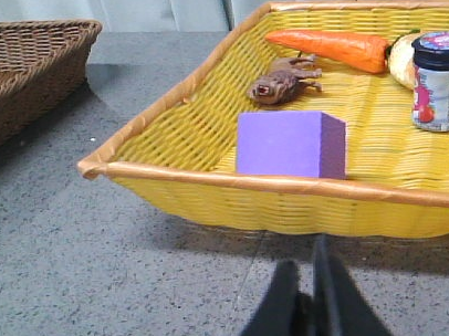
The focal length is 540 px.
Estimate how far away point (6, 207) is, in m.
0.46
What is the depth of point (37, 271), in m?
0.39
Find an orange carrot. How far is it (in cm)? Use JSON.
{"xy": [326, 49], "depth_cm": 60.4}
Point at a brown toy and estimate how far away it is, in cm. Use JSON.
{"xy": [281, 81], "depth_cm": 54.9}
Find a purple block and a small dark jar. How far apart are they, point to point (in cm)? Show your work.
Purple block: pixel (288, 145), depth ~ 34.7 cm
Small dark jar: pixel (440, 81), depth ~ 46.3 cm
Difference across the image ~ 13.8 cm
Depth difference = 46.3 - 34.7 = 11.6 cm
Total distance = sqrt(difference across the image**2 + depth difference**2) = sqrt(13.8**2 + 11.6**2) = 18.0 cm
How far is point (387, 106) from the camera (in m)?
0.55
